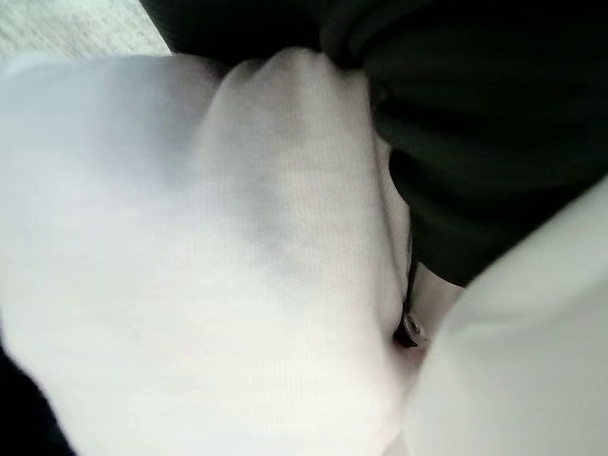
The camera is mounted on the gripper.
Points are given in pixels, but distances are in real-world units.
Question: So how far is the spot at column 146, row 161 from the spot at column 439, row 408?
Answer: 9.2 centimeters

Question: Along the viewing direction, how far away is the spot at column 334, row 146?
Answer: 6.5 centimeters

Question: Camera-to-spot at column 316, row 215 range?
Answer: 6.6 centimeters

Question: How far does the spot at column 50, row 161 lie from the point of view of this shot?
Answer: 7.7 centimeters

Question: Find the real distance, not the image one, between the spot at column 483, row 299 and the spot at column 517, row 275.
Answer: 0.8 centimeters

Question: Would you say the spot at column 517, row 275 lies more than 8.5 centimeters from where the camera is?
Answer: nope

